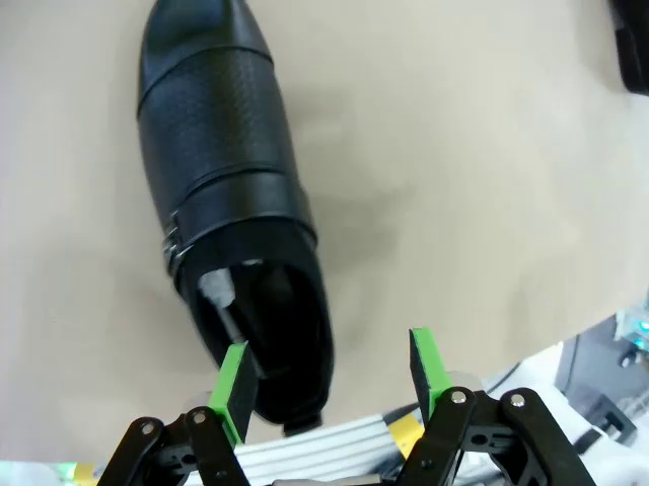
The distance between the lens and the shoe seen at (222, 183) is 16 centimeters.
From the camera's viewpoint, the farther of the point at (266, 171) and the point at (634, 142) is the point at (634, 142).
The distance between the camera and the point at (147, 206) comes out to 22 centimeters.
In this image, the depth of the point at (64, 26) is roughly 17 centimeters.
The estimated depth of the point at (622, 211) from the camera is 33 centimeters.
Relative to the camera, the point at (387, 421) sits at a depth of 51 centimeters.
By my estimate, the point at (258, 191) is 16 centimeters from the camera.
